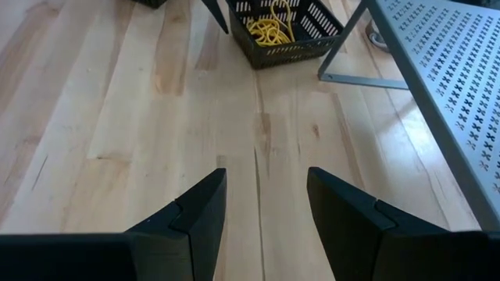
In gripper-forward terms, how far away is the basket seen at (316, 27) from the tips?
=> 347 mm in the pointing direction.
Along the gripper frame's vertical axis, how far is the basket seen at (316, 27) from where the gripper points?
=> The gripper should go 81 mm up.
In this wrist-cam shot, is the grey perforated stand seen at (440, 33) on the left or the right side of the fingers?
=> Right!
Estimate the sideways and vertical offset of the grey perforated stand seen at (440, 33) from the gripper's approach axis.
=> You'd move 179 mm right and 66 mm up.
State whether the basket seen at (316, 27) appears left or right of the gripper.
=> Right.
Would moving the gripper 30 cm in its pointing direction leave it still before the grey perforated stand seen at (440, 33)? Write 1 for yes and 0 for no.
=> 0
